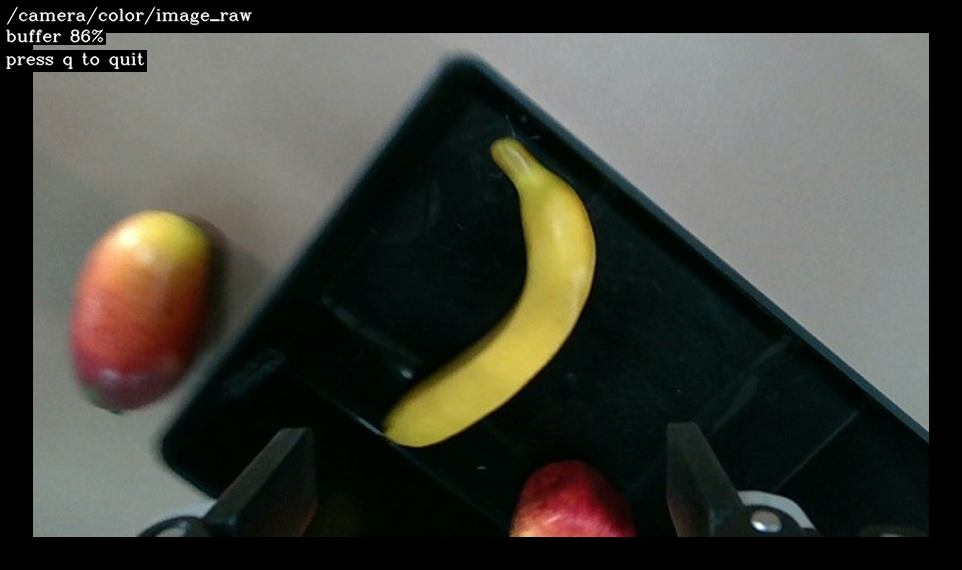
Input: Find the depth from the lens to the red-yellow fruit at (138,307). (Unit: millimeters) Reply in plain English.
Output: Depth: 318mm.
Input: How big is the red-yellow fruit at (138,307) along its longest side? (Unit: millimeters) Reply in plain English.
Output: Estimated 116mm.
